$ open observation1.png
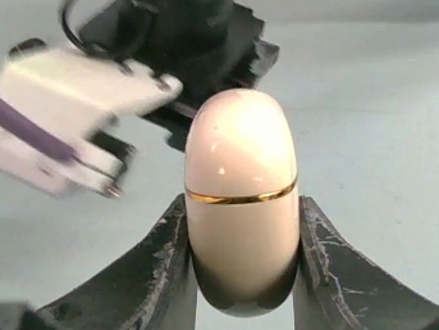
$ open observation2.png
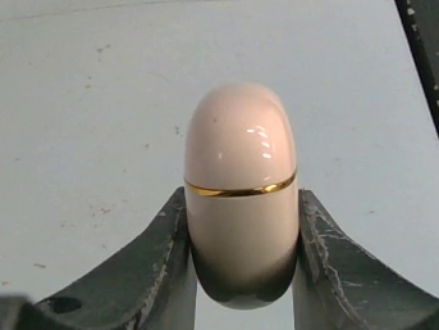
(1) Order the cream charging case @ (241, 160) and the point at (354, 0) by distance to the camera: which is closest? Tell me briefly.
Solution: The cream charging case @ (241, 160), it seems.
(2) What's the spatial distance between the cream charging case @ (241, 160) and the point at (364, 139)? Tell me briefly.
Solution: Roughly 0.218 m in a straight line.
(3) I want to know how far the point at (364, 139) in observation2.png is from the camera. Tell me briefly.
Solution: Roughly 0.305 m from the viewpoint.
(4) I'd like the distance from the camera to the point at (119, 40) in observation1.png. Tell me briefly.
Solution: 0.268 m.
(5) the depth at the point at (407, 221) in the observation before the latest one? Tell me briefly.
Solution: Estimated at 0.424 m.
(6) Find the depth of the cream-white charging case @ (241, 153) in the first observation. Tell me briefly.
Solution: About 0.101 m from the camera.
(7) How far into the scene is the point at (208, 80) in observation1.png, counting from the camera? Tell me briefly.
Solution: The point at (208, 80) in observation1.png sits about 0.265 m away.
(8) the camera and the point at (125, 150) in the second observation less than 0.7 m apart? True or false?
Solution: True.
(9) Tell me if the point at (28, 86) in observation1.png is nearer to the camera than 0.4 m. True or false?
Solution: True.
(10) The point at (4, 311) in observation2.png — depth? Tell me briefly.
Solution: That's 0.041 m.
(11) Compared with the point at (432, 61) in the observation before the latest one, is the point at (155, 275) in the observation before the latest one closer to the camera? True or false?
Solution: True.
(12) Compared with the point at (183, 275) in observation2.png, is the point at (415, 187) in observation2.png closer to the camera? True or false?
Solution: False.
